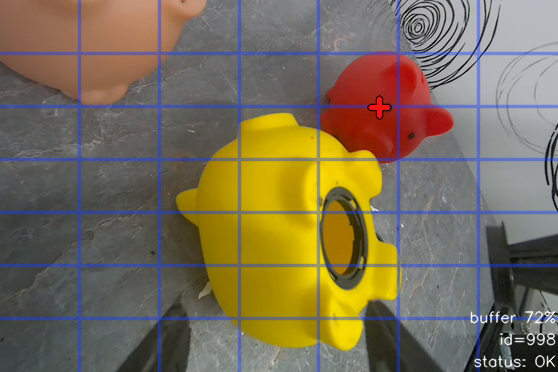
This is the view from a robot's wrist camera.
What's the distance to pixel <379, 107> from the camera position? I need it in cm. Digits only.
28.4
